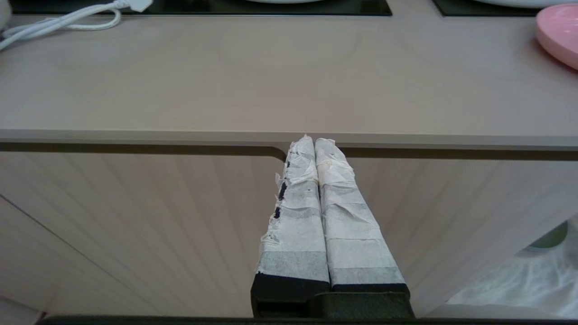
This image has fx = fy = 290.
Distance of pixel (470, 206) from camera < 80 cm? -> Yes
Distance of the cabinet door at (135, 225) from camera < 67 cm? -> Yes
Distance of pixel (397, 193) from camera < 80 cm? -> Yes
Distance of pixel (118, 143) from camera < 14 cm? -> No
Distance of pixel (474, 308) from camera < 60 cm? -> No
Distance of pixel (174, 185) from camera < 80 cm? -> Yes
